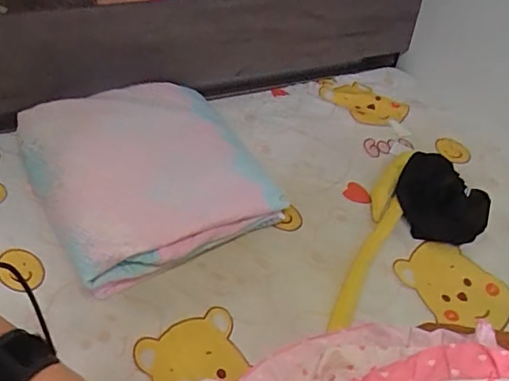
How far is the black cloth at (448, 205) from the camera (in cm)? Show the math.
Endpoints: (395, 197), (489, 197)
Physical span ≈ 23.7 cm
Span in the image = 489 - 395 = 94 px
Focal length ≈ 490 px
Distance = focal length * physical span / span in the image = 490 * 23.7 / 94 = 123.5 cm
